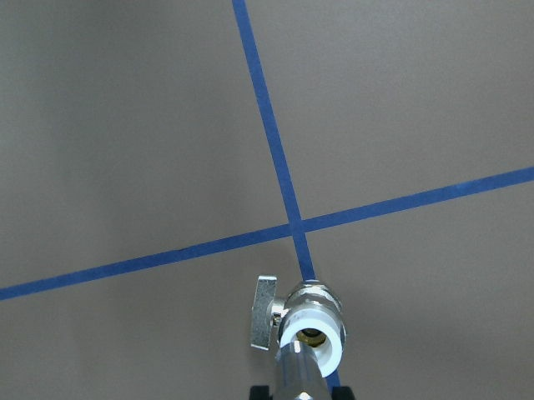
In the real world, how long is the side handle? Round it. Tell me briefly. Best guess, 5 cm.
Can you tell how far the pipe is from the camera? Round it. Tell me briefly. Approximately 15 cm.
Am I right that the side handle is wider than 3 cm? Write 1 for yes and 0 for no. 0
At what distance from the camera does the side handle appear? Round it. Tell me briefly. Maybe 26 cm.
